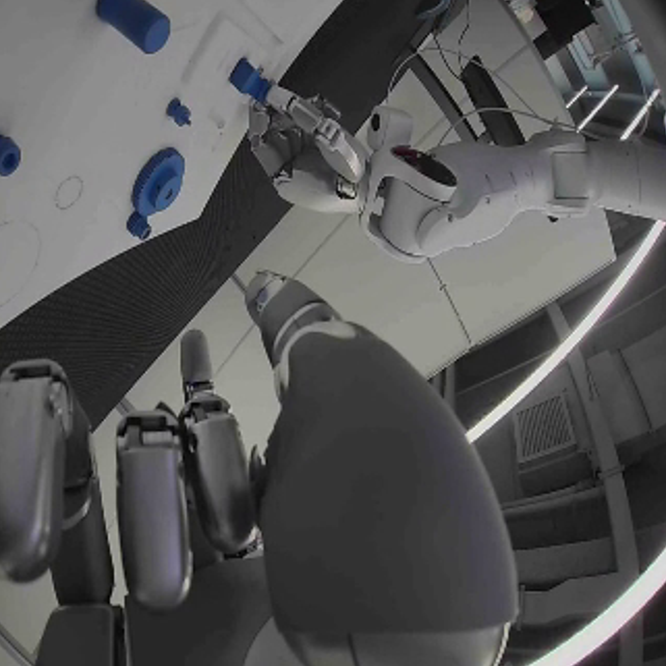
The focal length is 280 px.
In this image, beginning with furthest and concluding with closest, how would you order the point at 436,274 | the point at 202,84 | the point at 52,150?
1. the point at 436,274
2. the point at 202,84
3. the point at 52,150

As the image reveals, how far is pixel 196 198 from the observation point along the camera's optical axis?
318 mm

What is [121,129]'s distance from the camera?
0.144 metres

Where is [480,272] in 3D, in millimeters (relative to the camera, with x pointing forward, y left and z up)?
(1130, -622, 216)

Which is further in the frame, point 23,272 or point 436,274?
point 436,274

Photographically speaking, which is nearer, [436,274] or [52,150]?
[52,150]

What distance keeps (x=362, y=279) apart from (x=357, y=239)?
0.123 m

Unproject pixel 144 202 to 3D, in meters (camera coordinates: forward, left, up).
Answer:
(0.204, 0.159, 0.101)

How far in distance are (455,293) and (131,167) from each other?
1.191 metres

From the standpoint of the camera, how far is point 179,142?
214mm

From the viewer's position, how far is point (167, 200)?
0.227 m

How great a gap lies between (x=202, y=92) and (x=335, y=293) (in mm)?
936

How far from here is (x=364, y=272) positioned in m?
1.105

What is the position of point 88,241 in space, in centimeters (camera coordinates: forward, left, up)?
(17.6, 19.9, 7.3)

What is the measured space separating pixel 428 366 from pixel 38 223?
1302 millimetres

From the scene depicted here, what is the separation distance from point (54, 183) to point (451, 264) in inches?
47.53

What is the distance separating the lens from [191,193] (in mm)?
302

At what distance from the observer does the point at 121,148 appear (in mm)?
155

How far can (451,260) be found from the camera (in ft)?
3.652

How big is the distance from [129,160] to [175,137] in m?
0.048

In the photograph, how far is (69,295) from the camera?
200 mm

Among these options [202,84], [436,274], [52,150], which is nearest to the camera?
[52,150]
